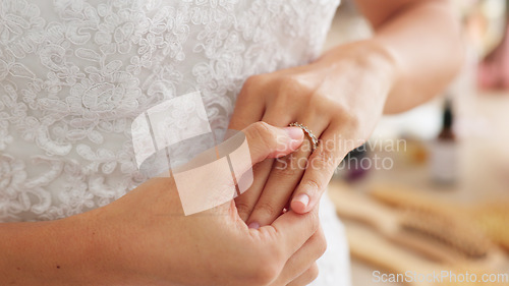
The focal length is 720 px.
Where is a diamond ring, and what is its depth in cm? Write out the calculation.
Location: (306, 133)
Endpoints: (295, 122), (317, 146)
Apparent size = sqrt((317 - 295)**2 + (146 - 122)**2) = 33 px
Real size ~ 1.9 cm
Distance = focal length * real size / apparent size = 720 * 1.9 / 33 = 41.5 cm
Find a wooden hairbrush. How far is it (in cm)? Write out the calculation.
Location: (418, 228)
Endpoints: (329, 193), (500, 259)
Apparent size = sqrt((500 - 329)**2 + (259 - 193)**2) = 183 px
Real size ~ 19.5 cm
Distance = focal length * real size / apparent size = 720 * 19.5 / 183 = 76.7 cm
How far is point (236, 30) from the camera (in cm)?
43.5
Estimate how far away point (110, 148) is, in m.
0.428
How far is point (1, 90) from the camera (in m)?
0.400
